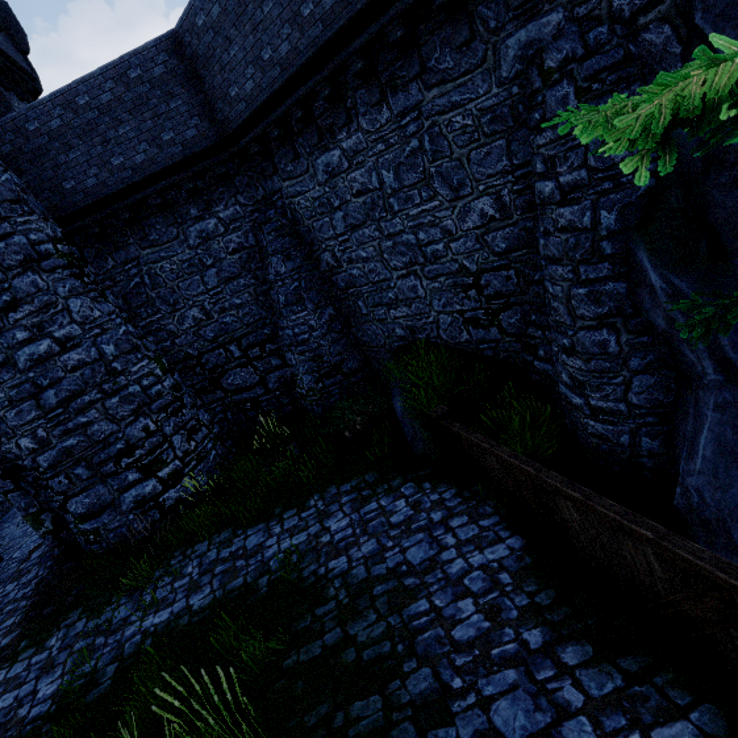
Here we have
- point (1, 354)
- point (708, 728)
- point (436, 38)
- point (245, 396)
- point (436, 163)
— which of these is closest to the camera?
point (708, 728)

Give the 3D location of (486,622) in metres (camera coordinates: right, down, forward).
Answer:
(1.33, 2.87, 4.86)

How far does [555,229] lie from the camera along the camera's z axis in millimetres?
6496

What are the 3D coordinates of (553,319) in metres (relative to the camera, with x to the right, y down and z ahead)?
(3.19, -0.88, 7.24)

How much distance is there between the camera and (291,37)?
8026 millimetres

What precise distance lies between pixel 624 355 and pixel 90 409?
36.9ft

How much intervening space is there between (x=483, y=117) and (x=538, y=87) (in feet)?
3.80

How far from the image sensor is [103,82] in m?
10.3

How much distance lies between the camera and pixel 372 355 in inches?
496

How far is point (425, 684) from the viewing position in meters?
4.32

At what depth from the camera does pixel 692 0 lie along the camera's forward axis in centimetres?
477

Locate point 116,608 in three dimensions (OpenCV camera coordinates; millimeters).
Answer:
(-5041, 4766, 8597)

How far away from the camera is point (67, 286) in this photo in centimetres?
1009

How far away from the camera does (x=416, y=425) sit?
9.41 meters

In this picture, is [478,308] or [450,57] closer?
[450,57]

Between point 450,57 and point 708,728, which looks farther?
point 450,57

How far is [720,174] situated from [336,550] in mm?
7669

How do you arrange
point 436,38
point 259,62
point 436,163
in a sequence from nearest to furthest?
1. point 436,38
2. point 436,163
3. point 259,62

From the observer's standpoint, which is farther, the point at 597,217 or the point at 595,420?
the point at 595,420

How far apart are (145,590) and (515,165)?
10.3 metres

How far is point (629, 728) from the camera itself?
3356 millimetres

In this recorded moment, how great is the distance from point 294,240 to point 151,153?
13.8ft

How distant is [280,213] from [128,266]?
16.2 ft
